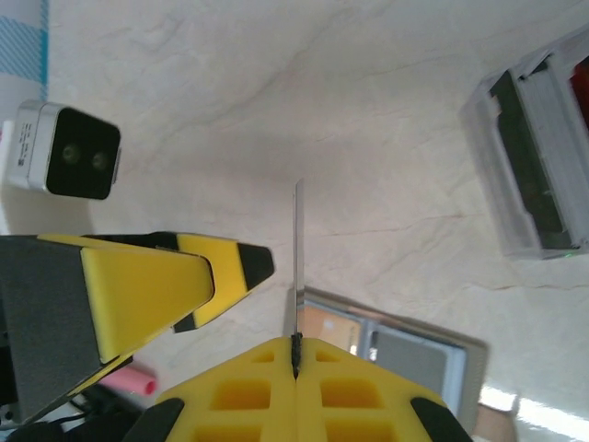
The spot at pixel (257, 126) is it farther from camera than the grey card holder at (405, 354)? Yes
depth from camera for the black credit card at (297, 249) Looking through the camera, the black credit card at (297, 249) is about 31.7 cm away.
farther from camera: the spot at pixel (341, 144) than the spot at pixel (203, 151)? No
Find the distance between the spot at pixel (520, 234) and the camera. Seen from the camera, the spot at pixel (520, 234) lies at a depth of 22.7 cm.
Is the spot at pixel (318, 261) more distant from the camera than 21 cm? Yes
